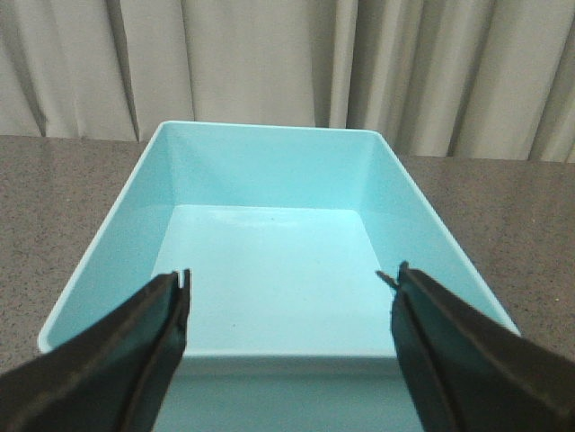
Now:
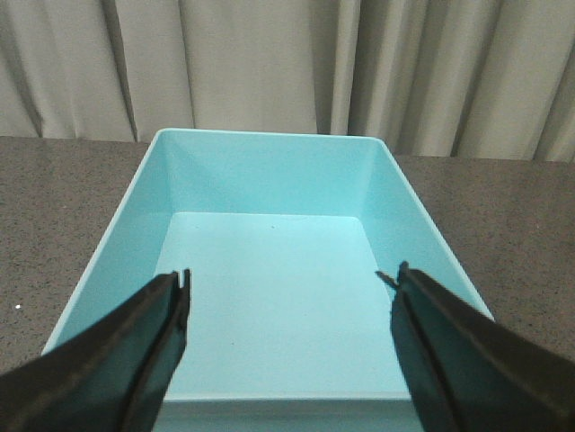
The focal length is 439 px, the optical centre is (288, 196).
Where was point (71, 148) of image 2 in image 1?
[74, 146]
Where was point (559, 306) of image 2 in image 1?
[554, 293]
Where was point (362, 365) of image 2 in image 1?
[361, 346]
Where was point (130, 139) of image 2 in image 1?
[132, 139]
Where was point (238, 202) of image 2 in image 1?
[239, 195]
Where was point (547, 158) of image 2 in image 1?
[542, 158]
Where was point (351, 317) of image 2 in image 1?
[350, 302]
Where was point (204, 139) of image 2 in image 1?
[206, 132]
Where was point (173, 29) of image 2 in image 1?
[176, 29]
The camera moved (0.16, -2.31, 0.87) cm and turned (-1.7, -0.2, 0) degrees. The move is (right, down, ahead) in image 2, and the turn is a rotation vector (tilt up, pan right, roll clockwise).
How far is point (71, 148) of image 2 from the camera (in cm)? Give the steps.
Match in image 1: (74, 146)
Lens distortion: small
Without the rotation = (74, 146) rotated by (1.7, 0.2, 0) degrees = (75, 133)
Parallax in y = 133 - 148 = -15 px
Pixels from centre = 133 - 196 = -63 px
Depth = (focal length * move down - pixels from centre * move ahead) / parallax = (439 * (-2.31) - (-63) * 0.87) / (-15) = (-1014.09 - (-54.81)) / (-15) = -959.28 / (-15) = 64.0 cm
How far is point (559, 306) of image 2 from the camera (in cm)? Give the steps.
Match in image 1: (554, 293)
Lens distortion: small
Without the rotation = (554, 293) rotated by (1.7, 0.2, 0) degrees = (554, 280)
Parallax in y = 280 - 306 = -26 px
Pixels from centre = 280 - 196 = 84 px
Depth = (focal length * move down - pixels from centre * move ahead) / parallax = (439 * (-2.31) - 84 * 0.87) / (-26) = (-1014.09 - 73.08) / (-26) = -1087.17 / (-26) = 41.8 cm
